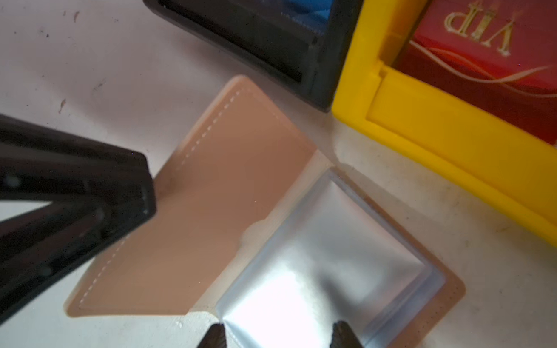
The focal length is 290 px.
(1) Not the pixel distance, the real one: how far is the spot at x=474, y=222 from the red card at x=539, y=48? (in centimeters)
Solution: approx 7.3 cm
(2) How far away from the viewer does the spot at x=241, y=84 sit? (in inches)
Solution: Depth: 3.7 in.
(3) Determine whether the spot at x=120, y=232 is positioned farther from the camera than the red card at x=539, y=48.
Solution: nope
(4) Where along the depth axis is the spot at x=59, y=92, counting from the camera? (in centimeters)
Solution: Looks like 21.4 cm.
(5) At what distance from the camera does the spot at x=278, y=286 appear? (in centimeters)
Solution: Looks like 14.4 cm.
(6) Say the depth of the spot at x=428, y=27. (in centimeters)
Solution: 12.9 cm, roughly.
